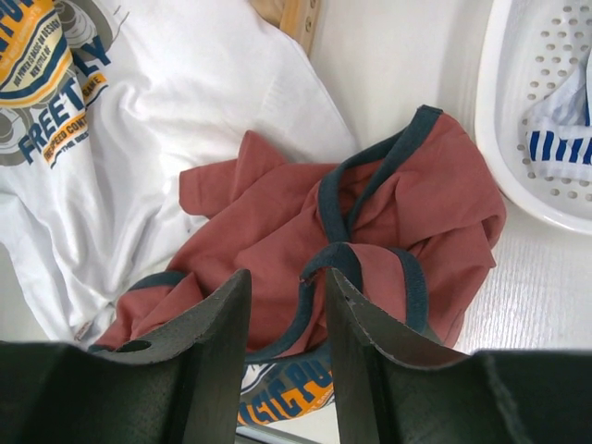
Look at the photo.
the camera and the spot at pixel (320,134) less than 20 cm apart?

No.

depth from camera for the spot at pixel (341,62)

35.1 cm.

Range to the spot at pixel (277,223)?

29.1 cm.

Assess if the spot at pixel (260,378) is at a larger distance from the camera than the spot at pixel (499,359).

Yes.

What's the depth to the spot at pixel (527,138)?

28.0 cm.

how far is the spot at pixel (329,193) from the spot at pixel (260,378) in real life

15.8 cm.

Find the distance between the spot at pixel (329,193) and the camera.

27.4 cm.

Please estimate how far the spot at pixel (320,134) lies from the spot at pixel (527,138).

16.4 cm.

